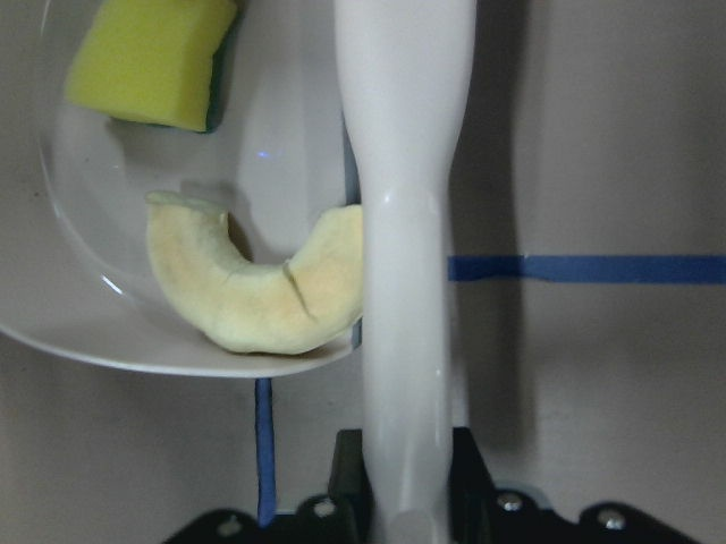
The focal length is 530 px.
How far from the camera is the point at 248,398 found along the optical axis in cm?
23.8

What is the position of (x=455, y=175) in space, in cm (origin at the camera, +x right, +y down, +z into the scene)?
(3.5, -3.8, 20.0)

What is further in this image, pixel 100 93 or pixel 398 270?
pixel 100 93

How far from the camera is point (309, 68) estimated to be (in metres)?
0.216

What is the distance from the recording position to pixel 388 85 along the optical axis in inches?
5.18

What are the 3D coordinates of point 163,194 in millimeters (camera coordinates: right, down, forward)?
(-81, -32, 213)

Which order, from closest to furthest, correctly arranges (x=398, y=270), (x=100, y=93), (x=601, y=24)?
(x=398, y=270), (x=601, y=24), (x=100, y=93)

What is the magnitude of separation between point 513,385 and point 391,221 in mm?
101

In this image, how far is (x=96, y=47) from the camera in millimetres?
215

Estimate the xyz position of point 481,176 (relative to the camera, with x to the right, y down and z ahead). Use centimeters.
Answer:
(4.4, -3.7, 19.7)

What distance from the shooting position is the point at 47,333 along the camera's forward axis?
202 mm

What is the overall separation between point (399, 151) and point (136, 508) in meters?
0.233

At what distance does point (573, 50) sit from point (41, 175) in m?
0.244

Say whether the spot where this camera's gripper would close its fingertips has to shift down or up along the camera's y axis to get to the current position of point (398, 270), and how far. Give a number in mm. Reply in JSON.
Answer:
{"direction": "up", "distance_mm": 59}

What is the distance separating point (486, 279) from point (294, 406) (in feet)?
0.328

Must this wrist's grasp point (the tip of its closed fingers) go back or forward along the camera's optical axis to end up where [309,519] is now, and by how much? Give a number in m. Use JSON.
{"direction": "back", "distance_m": 0.051}

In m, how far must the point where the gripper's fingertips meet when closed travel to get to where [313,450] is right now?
0.079

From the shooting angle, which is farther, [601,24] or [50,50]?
[50,50]

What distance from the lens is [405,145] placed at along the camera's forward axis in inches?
5.21

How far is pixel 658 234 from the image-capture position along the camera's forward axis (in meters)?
0.180

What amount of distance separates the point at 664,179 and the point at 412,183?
10.1cm

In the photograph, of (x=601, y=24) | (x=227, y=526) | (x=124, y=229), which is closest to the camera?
(x=227, y=526)

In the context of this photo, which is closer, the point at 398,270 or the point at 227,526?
the point at 227,526

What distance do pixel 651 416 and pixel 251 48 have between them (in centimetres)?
21.3

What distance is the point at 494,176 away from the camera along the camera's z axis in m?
0.196

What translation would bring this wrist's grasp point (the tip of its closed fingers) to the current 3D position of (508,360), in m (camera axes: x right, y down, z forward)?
(0.042, -0.025, 0.039)

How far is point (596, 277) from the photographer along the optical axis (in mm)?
188
